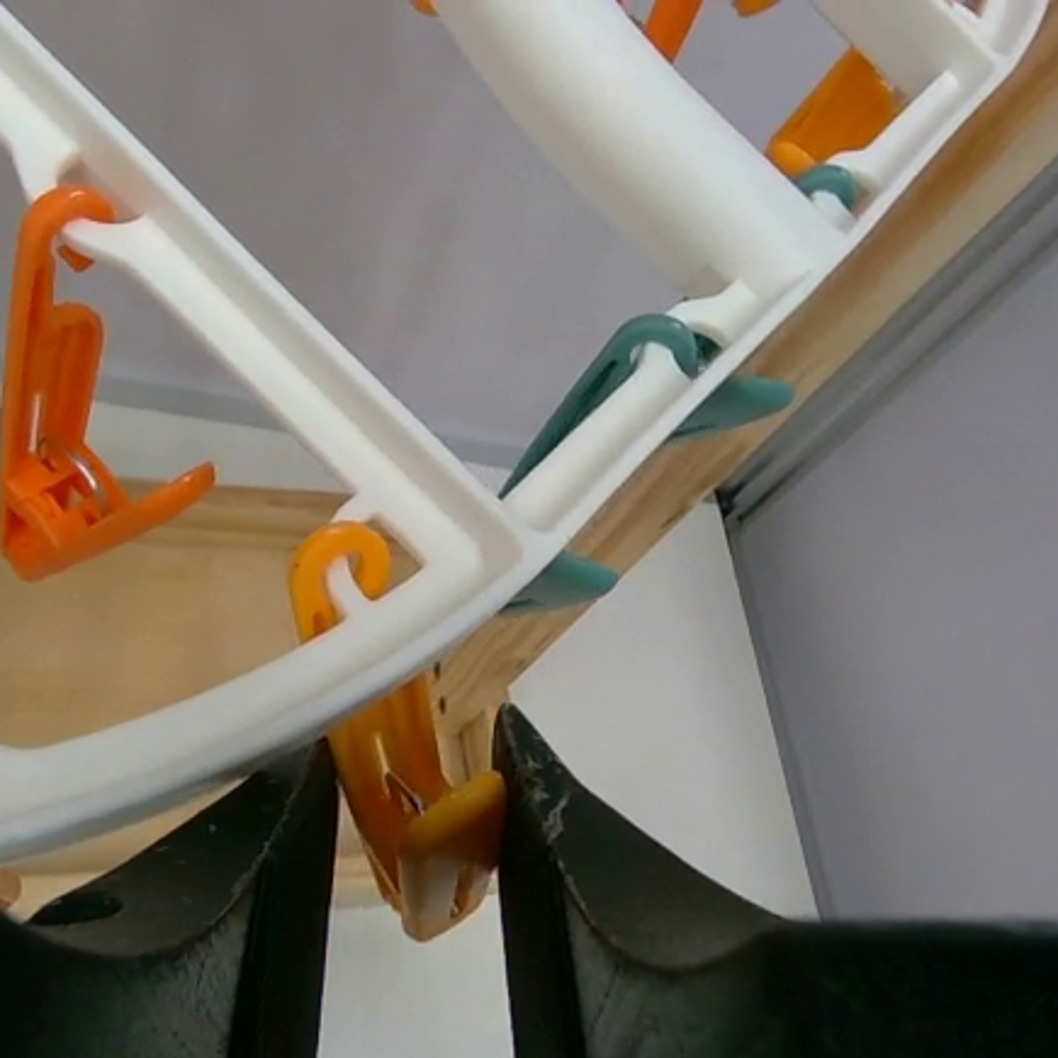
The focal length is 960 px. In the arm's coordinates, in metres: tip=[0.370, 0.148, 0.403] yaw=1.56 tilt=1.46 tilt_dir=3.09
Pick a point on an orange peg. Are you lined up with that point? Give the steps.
Orange peg: pixel (429, 840)
Where the gripper would land if it went straight down: (416, 721)
Offset right in the image ≈ -0.003 m
Offset up in the image ≈ -0.023 m
Image right, in the arm's axes = (cos(yaw), sin(yaw)) = (cos(1.56), sin(1.56)) = (0.011, 1.000)
Image up, in the arm's axes = (-sin(yaw), cos(yaw)) = (-1.000, 0.011)
Move = offset right · image right + offset up · image up = -0.003 · (0.011, 1.000) + (-0.023) · (-1.000, 0.011) = (0.023, -0.003) m
Target = tip + move = (0.370, 0.148) + (0.023, -0.003) = (0.393, 0.145) m
Distance to move = √(0.023² + (-0.003)²) = 0.023 m
Lined up (within 0.02 m)? 0.023 ≥ 0.02, so no
